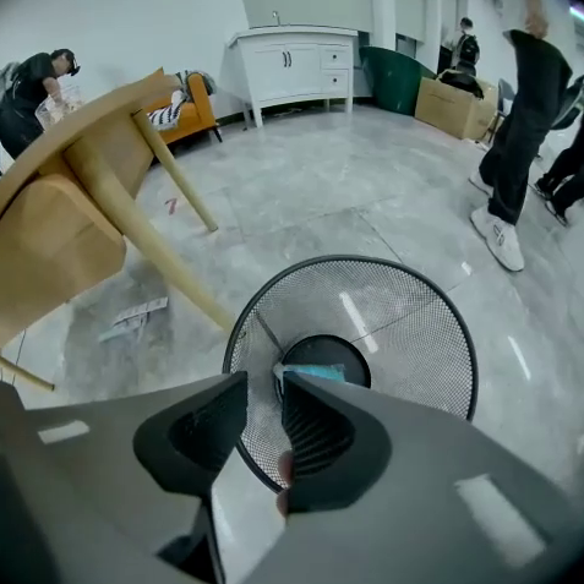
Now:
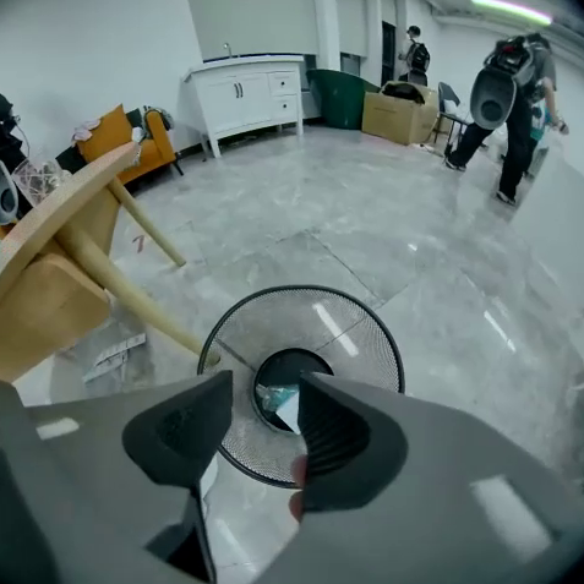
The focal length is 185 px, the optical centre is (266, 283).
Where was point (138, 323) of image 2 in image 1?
[162, 285]
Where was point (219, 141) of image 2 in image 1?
[263, 110]
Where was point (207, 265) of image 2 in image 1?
[241, 232]
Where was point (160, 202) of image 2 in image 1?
[196, 166]
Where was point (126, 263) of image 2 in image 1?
[157, 224]
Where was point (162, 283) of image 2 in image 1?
[191, 247]
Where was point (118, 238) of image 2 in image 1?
[149, 199]
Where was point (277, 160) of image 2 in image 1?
[323, 135]
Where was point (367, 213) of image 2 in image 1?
[420, 201]
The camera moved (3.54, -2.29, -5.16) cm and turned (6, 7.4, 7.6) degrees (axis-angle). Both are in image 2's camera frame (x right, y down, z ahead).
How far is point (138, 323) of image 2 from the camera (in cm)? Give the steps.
In image 1: (162, 285)
Lens distortion: too large to triangulate
Depth by eye ~ 56.1 cm
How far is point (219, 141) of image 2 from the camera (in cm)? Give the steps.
In image 1: (263, 110)
Lens distortion: too large to triangulate
Depth by eye ~ 169.2 cm
